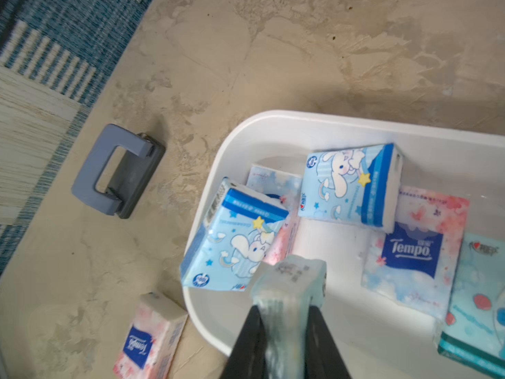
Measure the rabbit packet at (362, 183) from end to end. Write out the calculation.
Physical size ≈ 7.4 cm
Opposite edges: (304, 175), (398, 189)
Size in pixels = √((398 - 304)² + (189 - 175)²) = 95 px
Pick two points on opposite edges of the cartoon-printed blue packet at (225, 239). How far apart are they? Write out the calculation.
Physical size ≈ 5.3 cm
Opposite edges: (199, 227), (262, 258)
Size in pixels = √((262 - 199)² + (258 - 227)²) = 70 px
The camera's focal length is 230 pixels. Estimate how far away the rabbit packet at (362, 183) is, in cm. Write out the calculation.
Distance = focal length · physical size / size in pixels = 230 · 7.4 / 95 = 17.9 cm
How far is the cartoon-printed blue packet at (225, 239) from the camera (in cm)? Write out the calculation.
Distance = focal length · physical size / size in pixels = 230 · 5.3 / 70 = 17.4 cm
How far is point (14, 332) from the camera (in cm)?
36.3
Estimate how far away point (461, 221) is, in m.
0.15
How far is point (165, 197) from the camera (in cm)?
29.9
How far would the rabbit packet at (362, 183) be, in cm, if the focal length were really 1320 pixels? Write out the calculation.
Distance = focal length · physical size / size in pixels = 1320 · 7.4 / 95 = 102.8 cm
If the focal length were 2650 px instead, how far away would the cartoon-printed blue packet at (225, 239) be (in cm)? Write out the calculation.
Distance = focal length · physical size / size in pixels = 2650 · 5.3 / 70 = 200.6 cm
